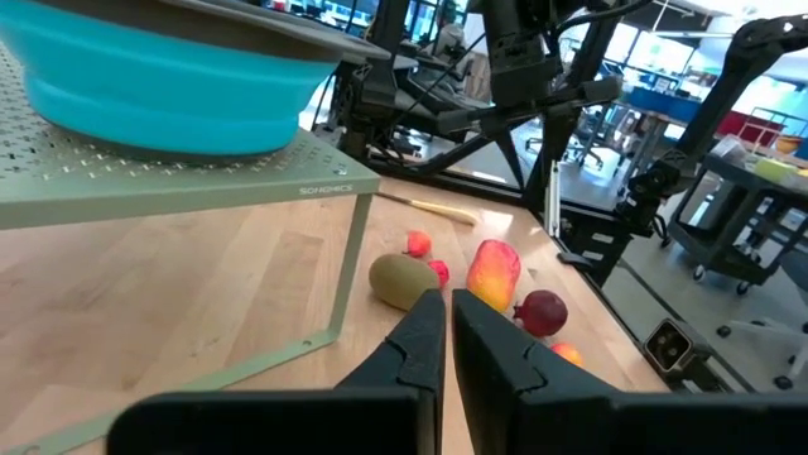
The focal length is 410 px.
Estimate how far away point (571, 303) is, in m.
0.519
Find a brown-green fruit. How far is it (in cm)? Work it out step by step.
Location: (402, 277)
Edges: (381, 299), (419, 262)
Span in pixels = √((419 − 381)² + (299 − 262)²) = 53 px
True span ≈ 5.3 cm
Distance = focal length × true span ÷ span in pixels = 410 × 5.3 ÷ 53 = 41.0 cm
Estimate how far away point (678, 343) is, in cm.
41.5
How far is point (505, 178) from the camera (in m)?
0.874
